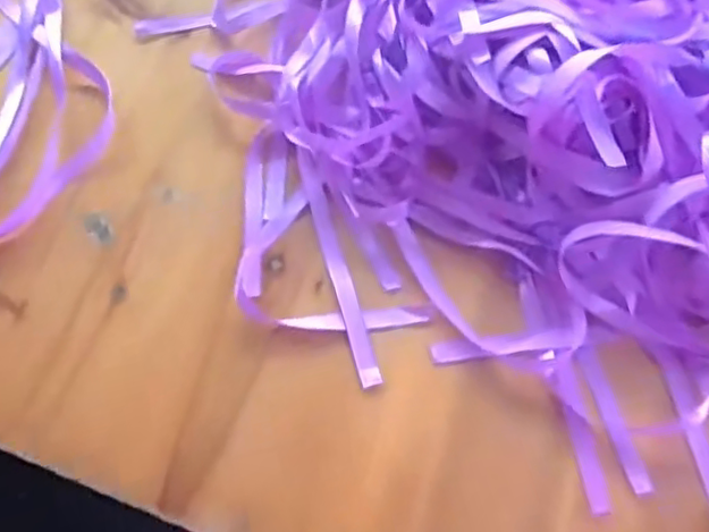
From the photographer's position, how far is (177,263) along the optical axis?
0.368 m

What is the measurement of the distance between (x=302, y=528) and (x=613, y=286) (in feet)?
0.622

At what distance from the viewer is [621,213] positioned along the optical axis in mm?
361

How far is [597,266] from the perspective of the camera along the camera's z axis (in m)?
0.368

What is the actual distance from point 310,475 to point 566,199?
0.619 feet

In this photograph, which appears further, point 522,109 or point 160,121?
point 160,121

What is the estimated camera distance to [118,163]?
385 millimetres

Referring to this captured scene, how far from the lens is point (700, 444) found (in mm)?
356

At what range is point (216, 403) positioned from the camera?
34.2 cm

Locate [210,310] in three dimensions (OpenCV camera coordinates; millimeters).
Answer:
(-76, 22, 359)

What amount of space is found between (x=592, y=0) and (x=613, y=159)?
0.092 meters

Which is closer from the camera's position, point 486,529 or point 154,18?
point 486,529

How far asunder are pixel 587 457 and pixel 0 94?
14.78 inches

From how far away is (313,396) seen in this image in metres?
0.349

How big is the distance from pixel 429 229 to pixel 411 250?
0.050 ft

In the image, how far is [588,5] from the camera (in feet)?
1.196

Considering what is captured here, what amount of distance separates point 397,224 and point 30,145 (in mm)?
216

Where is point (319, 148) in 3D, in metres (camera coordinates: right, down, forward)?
(-0.020, -0.067, 0.383)

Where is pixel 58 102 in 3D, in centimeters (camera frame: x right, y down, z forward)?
(-17.8, -9.7, 39.0)

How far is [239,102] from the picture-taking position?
1.312ft
